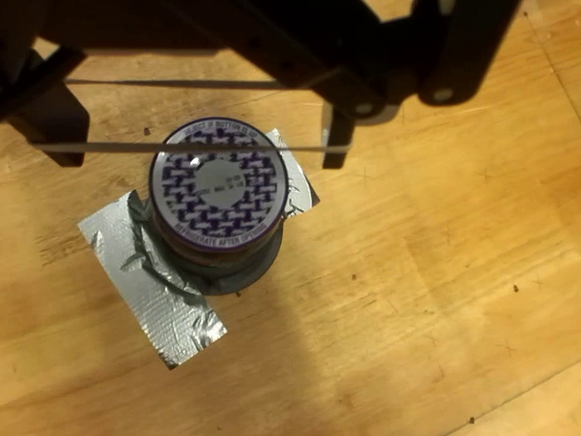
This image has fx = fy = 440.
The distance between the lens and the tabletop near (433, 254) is 37.1 centimetres.
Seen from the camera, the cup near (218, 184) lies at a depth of 20.9 centimetres.
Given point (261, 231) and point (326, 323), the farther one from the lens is point (326, 323).
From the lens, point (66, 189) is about 32.7 centimetres away.
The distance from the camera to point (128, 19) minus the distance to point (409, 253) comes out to -28.1 centimetres.
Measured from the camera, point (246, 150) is 21.2 centimetres away.
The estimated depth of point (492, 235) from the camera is 38.4 centimetres.
